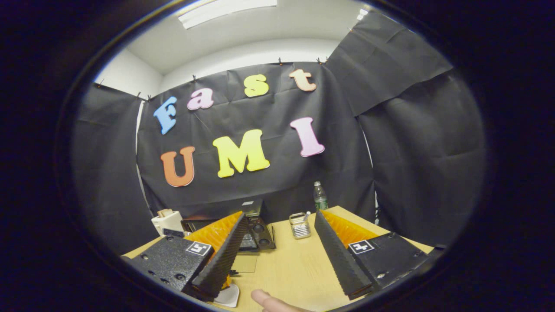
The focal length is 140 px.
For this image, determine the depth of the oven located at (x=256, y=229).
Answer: 42.3 cm.
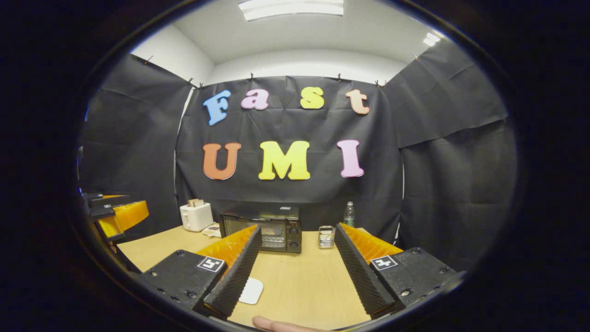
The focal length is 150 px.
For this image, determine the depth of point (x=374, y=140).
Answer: 101.5 cm.
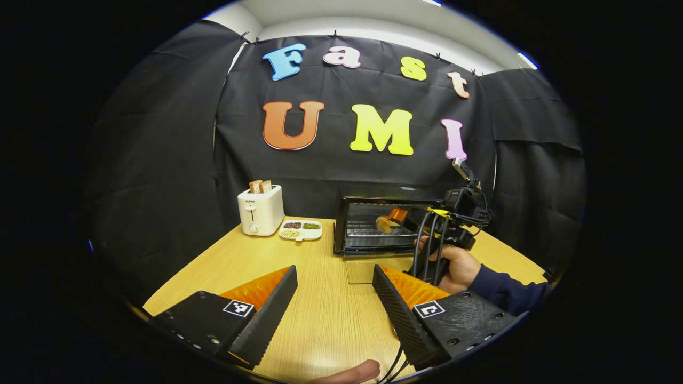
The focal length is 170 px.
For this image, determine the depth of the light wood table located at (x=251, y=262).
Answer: 36.7 cm.
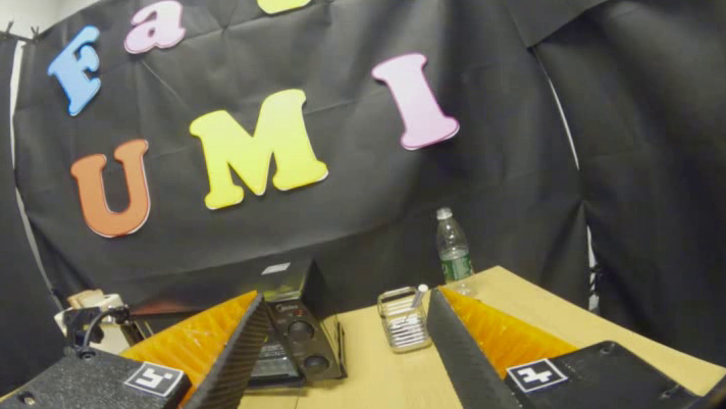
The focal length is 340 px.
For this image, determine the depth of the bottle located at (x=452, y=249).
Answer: 64.4 cm.
